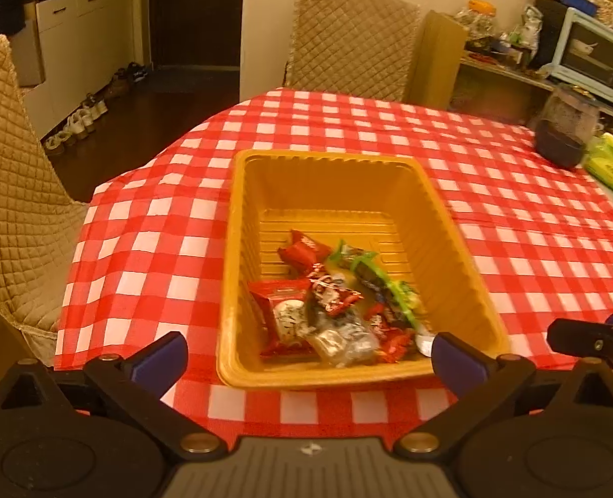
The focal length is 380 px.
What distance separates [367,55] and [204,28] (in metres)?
2.163

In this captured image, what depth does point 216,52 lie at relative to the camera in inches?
110.45

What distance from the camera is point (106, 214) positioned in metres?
0.418

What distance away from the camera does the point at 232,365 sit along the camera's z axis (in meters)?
0.230

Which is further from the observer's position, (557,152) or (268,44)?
(268,44)

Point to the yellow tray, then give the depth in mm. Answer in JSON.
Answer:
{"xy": [370, 373], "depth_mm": 232}

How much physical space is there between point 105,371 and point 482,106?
1.739 meters

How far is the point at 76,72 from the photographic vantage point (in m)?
1.936

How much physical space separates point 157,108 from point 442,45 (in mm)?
1957

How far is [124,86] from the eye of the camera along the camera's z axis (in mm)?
2422

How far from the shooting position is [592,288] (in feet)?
1.312

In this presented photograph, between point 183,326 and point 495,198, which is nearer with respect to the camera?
point 183,326

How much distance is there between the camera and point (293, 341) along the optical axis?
0.297 meters

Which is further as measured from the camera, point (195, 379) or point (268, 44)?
point (268, 44)

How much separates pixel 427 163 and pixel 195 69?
3001mm

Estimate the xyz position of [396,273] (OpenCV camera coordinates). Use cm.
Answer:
(9.5, 2.6, 38.9)

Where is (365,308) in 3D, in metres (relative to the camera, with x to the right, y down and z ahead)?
(0.055, 0.056, 0.345)

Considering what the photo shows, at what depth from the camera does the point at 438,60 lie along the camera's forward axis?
1.184 meters
